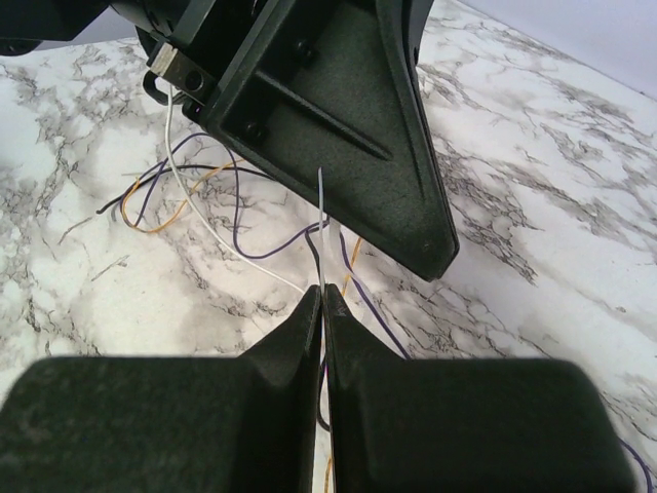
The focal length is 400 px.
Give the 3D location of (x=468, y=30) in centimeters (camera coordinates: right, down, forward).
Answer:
(20.0, -31.6, 57.9)

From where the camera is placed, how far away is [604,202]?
33.4cm

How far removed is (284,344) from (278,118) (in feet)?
0.250

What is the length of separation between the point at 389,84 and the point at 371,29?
0.065ft

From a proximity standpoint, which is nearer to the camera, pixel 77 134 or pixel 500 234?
pixel 500 234

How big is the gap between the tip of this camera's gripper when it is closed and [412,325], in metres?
0.123

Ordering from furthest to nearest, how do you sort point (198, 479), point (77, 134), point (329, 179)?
1. point (77, 134)
2. point (329, 179)
3. point (198, 479)

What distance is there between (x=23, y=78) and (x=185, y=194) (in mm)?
305

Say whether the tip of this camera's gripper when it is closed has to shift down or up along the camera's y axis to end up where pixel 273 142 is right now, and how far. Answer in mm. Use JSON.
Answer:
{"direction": "up", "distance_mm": 53}

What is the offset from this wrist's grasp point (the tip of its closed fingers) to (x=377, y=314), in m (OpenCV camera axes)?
(0.035, 0.024, 0.109)

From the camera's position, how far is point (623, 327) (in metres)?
0.255

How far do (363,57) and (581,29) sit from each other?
585 millimetres

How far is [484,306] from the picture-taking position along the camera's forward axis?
263 mm

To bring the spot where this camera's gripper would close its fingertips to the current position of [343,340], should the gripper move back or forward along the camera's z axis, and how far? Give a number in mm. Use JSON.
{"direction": "back", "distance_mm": 55}

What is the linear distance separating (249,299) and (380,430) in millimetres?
241

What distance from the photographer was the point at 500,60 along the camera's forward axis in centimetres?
51.4

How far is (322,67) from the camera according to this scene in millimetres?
128

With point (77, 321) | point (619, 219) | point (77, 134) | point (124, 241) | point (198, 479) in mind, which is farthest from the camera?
point (77, 134)

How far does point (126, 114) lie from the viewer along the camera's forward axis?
0.410m

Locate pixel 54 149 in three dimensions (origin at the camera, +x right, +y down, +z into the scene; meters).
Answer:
(-0.254, -0.091, 0.367)

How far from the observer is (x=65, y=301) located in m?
0.258

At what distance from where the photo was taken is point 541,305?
265 mm

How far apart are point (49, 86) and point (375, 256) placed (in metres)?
0.421

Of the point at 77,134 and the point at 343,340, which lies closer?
the point at 343,340

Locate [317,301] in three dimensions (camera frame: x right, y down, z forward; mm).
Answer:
(-4, 17, 127)

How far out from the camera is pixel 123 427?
30 mm

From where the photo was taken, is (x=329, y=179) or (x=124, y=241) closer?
(x=329, y=179)
